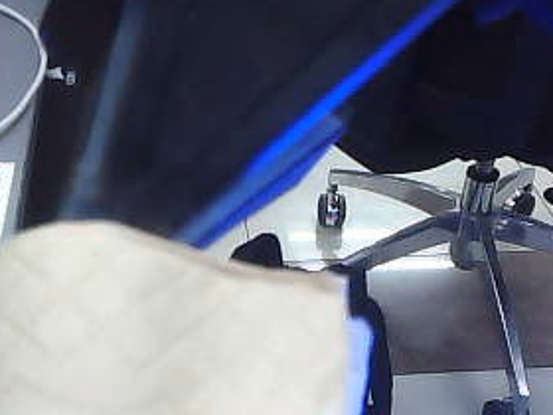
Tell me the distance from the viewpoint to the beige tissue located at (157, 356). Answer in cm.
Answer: 8.7 cm
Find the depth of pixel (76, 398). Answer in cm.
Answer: 8.4 cm
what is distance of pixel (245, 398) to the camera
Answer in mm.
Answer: 89 mm
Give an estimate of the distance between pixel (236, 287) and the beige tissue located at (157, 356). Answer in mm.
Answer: 11 mm
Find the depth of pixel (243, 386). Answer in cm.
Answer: 8.9 cm
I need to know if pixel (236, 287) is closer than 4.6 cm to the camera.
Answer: nope
